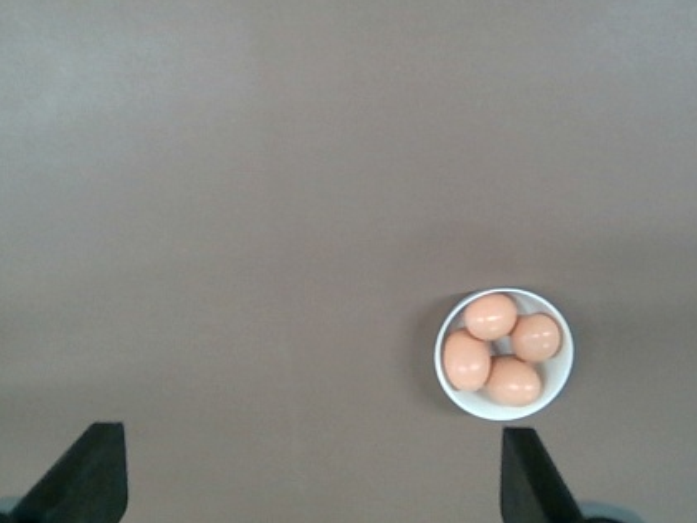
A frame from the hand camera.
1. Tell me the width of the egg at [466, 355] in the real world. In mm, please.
40 mm
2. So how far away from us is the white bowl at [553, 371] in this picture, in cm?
55.9 cm
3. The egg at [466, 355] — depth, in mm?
551 mm
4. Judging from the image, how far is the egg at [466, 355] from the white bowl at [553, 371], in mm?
80 mm
